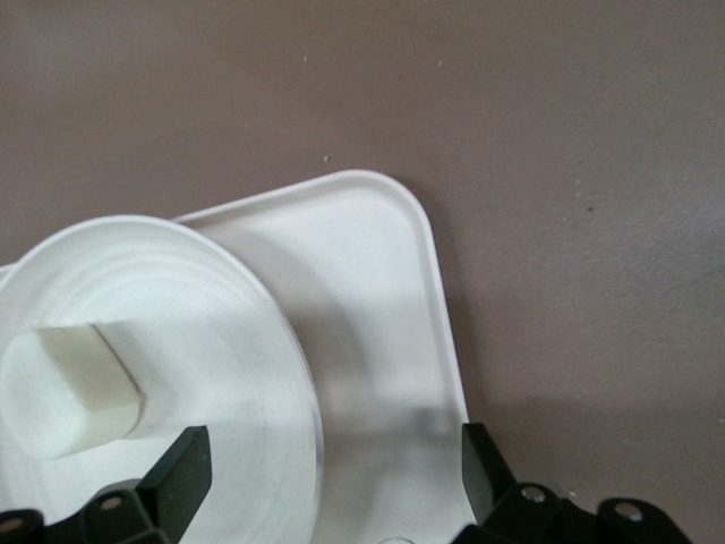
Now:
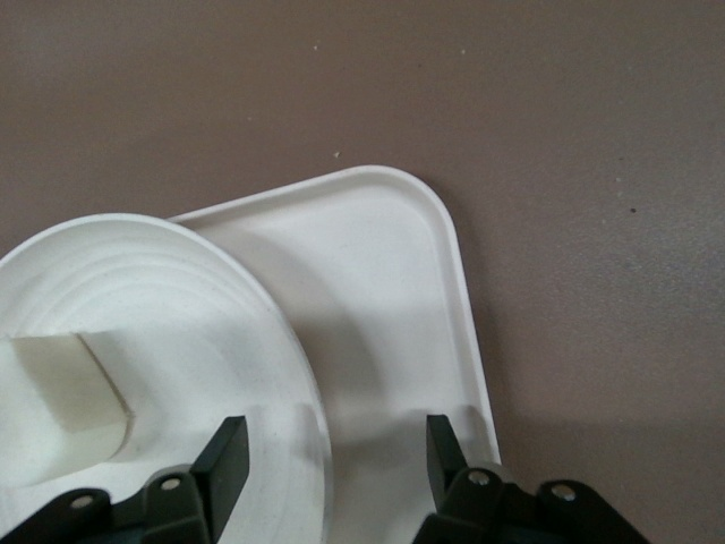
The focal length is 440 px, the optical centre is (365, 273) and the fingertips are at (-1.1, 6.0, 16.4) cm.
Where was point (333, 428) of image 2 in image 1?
[324, 406]
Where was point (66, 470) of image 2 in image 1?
[87, 446]
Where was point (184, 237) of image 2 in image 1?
[187, 236]
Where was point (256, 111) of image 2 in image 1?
[251, 118]
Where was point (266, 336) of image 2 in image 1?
[264, 324]
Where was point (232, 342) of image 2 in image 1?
[233, 331]
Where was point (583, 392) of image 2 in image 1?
[545, 372]
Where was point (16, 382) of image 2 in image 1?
[42, 367]
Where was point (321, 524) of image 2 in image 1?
[313, 494]
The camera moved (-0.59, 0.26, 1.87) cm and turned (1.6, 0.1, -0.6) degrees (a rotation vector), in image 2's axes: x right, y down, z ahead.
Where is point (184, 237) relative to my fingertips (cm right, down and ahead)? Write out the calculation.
Same point in image 1: (187, 236)
Lens distortion: small
With the camera's turn undone = (187, 236) rotated by (-1.6, -0.1, 0.6) degrees = (187, 246)
Disparity in y = 246 - 237 = 9 px, too small to triangulate
Estimated depth ≈ 17.7 cm
Right of the camera = (x - centre x) × depth / focal length = (184 - 365) × 17.7 / 440 = -7.3 cm
Down from the camera = (y - centre y) × depth / focal length = (237 - 273) × 17.7 / 440 = -1.4 cm
From the fingertips = (right, down, depth) - fingertips = (-7.3, -1.4, 17.7) - (-1.1, 6.0, 16.4) = (-6.2, -7.4, 1.3) cm
If I closed now, would that point be between the fingertips? no
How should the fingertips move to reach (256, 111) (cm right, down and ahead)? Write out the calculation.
Same point in image 1: (251, 118)
Lens distortion: small
With the camera's turn undone = (251, 118) rotated by (-1.6, -0.1, 0.6) degrees = (253, 130)
Disparity in y = 130 - 111 = 19 px
Pixels from centre = 130 - 273 = -143 px
Depth = (focal length × move down - pixels from centre × move ahead) / disparity = (440 × 0.26 - (-143) × 1.87) / 19 = (114.4 - (-267.41)) / 19 = 381.81 / 19 = 20.1 cm
Right of the camera = (x - centre x) × depth / focal length = (256 - 365) × 20.1 / 440 = -5.0 cm
Down from the camera = (y - centre y) × depth / focal length = (111 - 273) × 20.1 / 440 = -7.4 cm
From the fingertips = (right, down, depth) - fingertips = (-5.0, -7.4, 20.1) - (-1.1, 6.0, 16.4) = (-3.9, -13.4, 3.7) cm
If I closed now, would that point be between the fingertips? no
